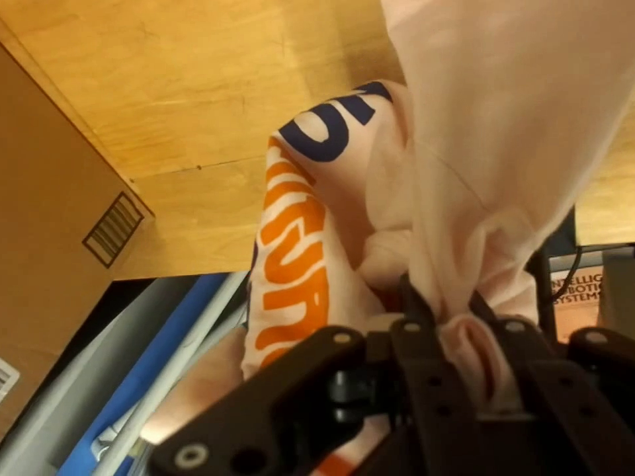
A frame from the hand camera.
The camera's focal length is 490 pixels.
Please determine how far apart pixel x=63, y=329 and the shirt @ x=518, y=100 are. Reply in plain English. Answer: Approximately 42.8 cm.
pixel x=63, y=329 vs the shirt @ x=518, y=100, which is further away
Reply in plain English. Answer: pixel x=63, y=329
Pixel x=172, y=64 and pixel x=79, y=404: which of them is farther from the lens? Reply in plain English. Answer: pixel x=79, y=404
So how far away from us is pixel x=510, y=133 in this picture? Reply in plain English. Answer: I'd say 15.7 cm.
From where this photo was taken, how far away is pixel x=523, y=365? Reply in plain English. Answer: 10.4 cm or so.
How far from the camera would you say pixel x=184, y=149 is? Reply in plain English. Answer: Roughly 47.7 cm.
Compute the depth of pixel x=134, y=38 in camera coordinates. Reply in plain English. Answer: Its depth is about 40.4 cm.
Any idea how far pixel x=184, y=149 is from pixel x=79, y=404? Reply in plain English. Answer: Roughly 91.4 cm.
